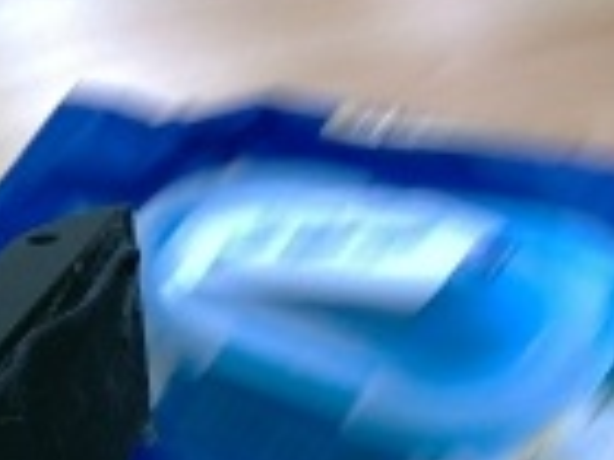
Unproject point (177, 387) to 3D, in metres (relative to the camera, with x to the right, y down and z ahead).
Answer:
(-0.024, 0.030, 0.184)

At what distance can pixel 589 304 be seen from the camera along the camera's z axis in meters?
0.20

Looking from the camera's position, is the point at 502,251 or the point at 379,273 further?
the point at 502,251

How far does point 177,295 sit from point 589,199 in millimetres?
100

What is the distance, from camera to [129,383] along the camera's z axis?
9.1cm

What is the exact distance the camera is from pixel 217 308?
18.2 cm

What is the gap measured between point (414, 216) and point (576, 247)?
3.9 cm

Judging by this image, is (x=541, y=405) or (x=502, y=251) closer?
(x=541, y=405)

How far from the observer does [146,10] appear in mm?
403

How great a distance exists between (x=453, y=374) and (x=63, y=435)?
0.11 metres

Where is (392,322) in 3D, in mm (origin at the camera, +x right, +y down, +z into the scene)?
(17, 18, 183)

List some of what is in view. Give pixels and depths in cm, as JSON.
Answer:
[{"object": "pack", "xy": [414, 422], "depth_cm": 17.0}]

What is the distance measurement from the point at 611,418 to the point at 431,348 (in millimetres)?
36

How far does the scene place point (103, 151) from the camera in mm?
256

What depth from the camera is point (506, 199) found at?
0.23m

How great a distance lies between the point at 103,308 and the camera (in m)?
0.08

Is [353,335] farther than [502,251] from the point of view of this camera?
No

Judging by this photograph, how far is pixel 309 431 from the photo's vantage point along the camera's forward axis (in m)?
0.17
